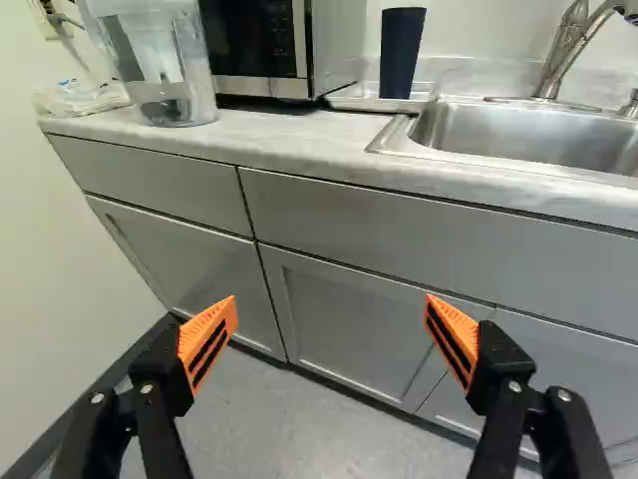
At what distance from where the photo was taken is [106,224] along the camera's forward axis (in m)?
0.707

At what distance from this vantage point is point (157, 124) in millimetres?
469

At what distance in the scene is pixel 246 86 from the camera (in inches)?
20.36

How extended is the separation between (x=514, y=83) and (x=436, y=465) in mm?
1066

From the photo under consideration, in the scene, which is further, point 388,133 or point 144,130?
point 144,130

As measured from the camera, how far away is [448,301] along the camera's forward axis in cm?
41.8

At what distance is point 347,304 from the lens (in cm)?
52.9

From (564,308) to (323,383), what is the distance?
73.2 cm

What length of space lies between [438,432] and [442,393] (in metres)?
0.228

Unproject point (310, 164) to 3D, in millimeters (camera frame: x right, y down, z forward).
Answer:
(-26, -126, 353)

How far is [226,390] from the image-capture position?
0.802 m

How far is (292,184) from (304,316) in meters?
0.361

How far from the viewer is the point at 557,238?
0.297 meters

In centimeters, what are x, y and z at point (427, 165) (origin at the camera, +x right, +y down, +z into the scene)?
(12.7, -10.7, 30.5)

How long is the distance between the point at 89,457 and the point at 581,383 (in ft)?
2.057

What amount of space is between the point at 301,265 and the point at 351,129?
288mm

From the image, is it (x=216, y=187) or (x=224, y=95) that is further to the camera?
(x=224, y=95)

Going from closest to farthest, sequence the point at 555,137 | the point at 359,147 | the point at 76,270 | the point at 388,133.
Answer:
the point at 359,147 < the point at 388,133 < the point at 555,137 < the point at 76,270

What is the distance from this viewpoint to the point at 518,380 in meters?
0.110

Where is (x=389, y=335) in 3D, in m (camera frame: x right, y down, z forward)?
(0.136, 0.194, 0.531)

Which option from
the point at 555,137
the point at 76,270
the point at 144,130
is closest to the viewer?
the point at 144,130

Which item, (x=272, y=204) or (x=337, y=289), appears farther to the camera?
(x=337, y=289)

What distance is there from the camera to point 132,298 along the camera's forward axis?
0.829 meters
